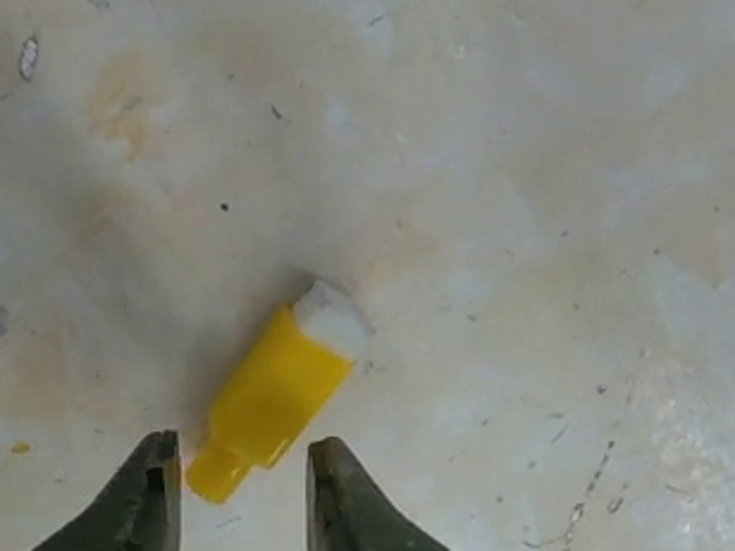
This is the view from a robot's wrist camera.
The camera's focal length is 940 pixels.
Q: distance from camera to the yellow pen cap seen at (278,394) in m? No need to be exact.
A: Roughly 0.15 metres.
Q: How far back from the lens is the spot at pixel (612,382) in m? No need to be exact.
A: Roughly 0.18 metres.
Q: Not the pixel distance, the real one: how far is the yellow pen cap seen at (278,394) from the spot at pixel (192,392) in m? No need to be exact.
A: Roughly 0.02 metres.
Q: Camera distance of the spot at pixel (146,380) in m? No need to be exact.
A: Roughly 0.15 metres.
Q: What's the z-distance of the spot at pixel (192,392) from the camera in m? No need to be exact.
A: Roughly 0.16 metres.
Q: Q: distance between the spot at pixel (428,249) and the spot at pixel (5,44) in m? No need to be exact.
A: Roughly 0.07 metres.
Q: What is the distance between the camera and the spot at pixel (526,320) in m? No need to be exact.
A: Roughly 0.17 metres.
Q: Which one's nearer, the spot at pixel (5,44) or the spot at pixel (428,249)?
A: The spot at pixel (5,44).
